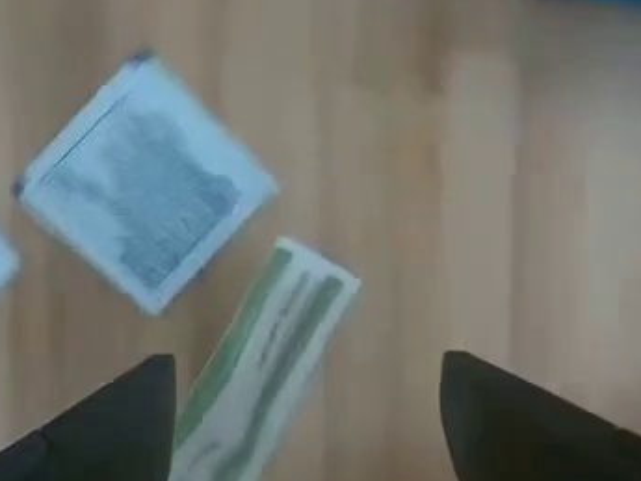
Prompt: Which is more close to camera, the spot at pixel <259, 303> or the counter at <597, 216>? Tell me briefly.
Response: Looks like the spot at pixel <259, 303>.

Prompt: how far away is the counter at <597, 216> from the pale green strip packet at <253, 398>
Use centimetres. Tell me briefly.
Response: Around 11.6 centimetres.

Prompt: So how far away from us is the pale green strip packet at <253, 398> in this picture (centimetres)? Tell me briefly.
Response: It's roughly 16.4 centimetres from the lens.

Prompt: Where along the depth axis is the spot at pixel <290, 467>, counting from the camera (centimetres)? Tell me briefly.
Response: 16.7 centimetres, roughly.

